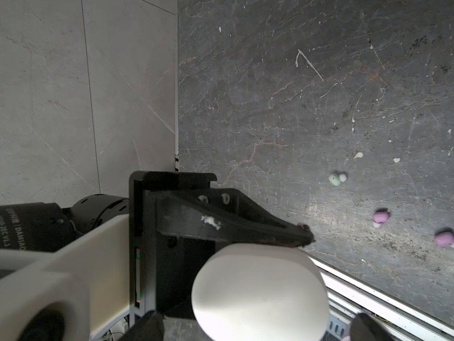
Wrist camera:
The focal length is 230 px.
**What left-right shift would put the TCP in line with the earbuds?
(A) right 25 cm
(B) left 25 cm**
(A) right 25 cm

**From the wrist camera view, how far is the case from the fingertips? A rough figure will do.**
1 cm

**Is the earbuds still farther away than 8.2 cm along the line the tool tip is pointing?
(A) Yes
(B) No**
(A) Yes

